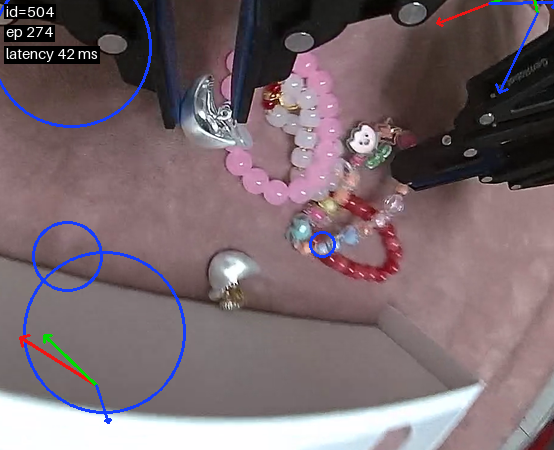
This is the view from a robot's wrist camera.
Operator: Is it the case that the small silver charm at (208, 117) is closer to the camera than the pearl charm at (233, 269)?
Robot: Yes.
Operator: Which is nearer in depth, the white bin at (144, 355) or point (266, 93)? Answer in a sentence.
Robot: The white bin at (144, 355) and point (266, 93) differ in depth, and the closer of them is the white bin at (144, 355).
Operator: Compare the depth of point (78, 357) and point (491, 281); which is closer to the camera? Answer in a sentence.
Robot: Of point (78, 357) and point (491, 281), nearest the camera position is point (78, 357).
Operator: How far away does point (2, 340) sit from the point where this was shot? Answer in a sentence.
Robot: From the look of it, point (2, 340) is 8.3 centimetres from the camera.
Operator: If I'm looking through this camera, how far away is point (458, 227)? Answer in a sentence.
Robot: Relative to the camera, point (458, 227) sits at a depth of 25.8 centimetres.
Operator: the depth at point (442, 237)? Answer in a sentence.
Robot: From where the picture was taken, point (442, 237) is about 25.4 centimetres away.
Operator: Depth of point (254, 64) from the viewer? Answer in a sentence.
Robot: The distance from the camera to point (254, 64) is 8.5 centimetres.
